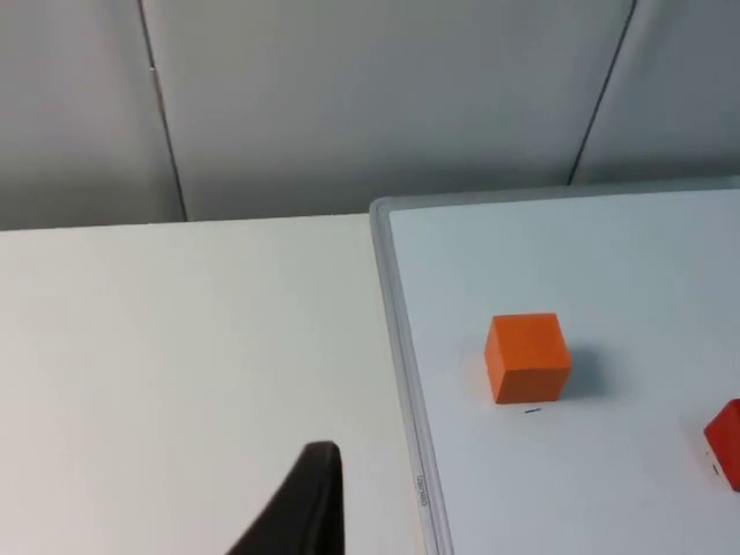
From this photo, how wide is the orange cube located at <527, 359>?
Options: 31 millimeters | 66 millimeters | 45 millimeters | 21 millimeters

66 millimeters

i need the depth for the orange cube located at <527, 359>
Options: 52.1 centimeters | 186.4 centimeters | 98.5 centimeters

52.1 centimeters

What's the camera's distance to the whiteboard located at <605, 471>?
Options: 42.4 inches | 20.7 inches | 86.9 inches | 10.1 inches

20.7 inches

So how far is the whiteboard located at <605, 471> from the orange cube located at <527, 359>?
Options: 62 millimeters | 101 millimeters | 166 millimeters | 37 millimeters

101 millimeters

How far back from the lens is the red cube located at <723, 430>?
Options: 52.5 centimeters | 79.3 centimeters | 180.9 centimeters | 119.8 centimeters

52.5 centimeters

